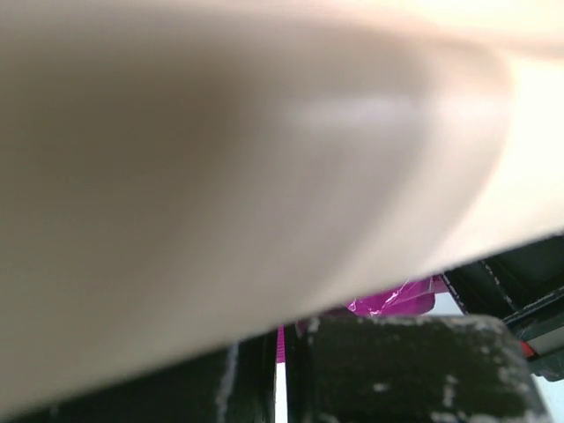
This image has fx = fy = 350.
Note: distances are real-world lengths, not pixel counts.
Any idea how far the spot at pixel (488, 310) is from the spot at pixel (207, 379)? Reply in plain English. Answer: The spot at pixel (207, 379) lies at a distance from the spot at pixel (488, 310) of about 18.2 cm.
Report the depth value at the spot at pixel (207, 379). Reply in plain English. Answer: Relative to the camera, the spot at pixel (207, 379) sits at a depth of 3.1 cm.
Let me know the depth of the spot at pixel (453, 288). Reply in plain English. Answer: The depth of the spot at pixel (453, 288) is 18.4 cm.
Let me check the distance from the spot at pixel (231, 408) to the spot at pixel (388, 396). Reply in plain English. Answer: In the real scene, the spot at pixel (231, 408) and the spot at pixel (388, 396) are separated by 1.6 cm, point to point.
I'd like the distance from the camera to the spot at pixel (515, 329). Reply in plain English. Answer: From the viewpoint of this photo, the spot at pixel (515, 329) is 15.5 cm away.
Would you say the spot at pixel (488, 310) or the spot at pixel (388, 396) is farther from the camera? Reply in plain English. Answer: Ranking the spot at pixel (488, 310) and the spot at pixel (388, 396) by depth, the farther comes out as the spot at pixel (488, 310).
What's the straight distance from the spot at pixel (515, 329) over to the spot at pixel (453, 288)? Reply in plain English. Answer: Measured point to point, the spot at pixel (515, 329) and the spot at pixel (453, 288) are 3.5 cm apart.
